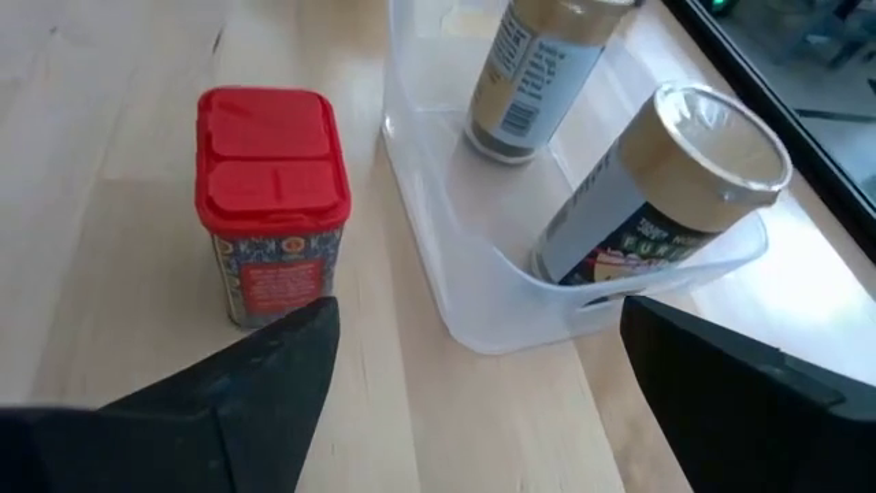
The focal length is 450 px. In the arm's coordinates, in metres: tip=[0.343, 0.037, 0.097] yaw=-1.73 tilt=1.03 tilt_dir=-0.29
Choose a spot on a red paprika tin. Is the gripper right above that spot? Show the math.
Red paprika tin: pixel (271, 189)
Spot straight below the gripper: (409, 436)
Offset right in the image ~ -0.061 m
Offset up in the image ~ 0.048 m
Image right, in the arm's axes = (cos(yaw), sin(yaw)) = (cos(-1.73), sin(-1.73)) = (-0.159, -0.987)
Image up, in the arm's axes = (-sin(yaw), cos(yaw)) = (0.987, -0.159)
Move = offset right * image right + offset up * image up = -0.061 * (-0.159, -0.987) + 0.048 * (0.987, -0.159) = (0.057, 0.053) m
Target = tip + move = (0.343, 0.037) + (0.057, 0.053) = (0.400, 0.090) m
Distance to move = sqrt(0.057**2 + 0.053**2) = 0.078 m
Lined up (within 0.02 m)? 0.078 >= 0.02, so no
